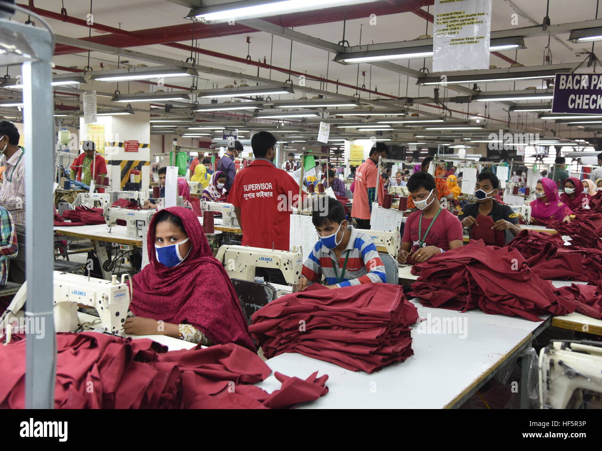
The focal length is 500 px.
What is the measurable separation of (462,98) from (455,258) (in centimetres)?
863

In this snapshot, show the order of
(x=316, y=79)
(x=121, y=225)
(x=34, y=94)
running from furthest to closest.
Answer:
(x=316, y=79) → (x=121, y=225) → (x=34, y=94)

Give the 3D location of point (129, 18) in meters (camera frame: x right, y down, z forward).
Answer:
(-2.57, -3.10, 7.47)

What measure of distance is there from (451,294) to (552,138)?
18.6 metres

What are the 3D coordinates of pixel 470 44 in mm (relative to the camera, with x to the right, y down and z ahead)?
(1445, -1551, 4252)

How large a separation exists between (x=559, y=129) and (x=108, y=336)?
2375 centimetres

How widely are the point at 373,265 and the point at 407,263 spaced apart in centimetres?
119

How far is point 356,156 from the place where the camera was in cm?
2238

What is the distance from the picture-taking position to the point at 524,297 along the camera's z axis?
8.35ft

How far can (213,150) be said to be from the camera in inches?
460

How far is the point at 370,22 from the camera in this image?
6.99 meters

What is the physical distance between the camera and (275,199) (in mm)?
3655

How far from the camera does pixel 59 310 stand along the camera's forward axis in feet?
6.38

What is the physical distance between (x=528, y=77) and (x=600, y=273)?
450cm

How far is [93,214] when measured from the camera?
234 inches

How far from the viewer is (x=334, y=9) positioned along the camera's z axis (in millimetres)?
6252

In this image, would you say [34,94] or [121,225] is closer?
[34,94]

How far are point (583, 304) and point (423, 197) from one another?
4.22ft

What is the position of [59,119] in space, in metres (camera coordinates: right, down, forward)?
(-5.64, -2.48, 11.66)

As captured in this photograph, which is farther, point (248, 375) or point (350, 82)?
point (350, 82)

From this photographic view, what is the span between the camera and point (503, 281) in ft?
8.58

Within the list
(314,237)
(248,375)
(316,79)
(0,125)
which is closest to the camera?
(248,375)

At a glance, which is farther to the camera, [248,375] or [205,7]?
[205,7]
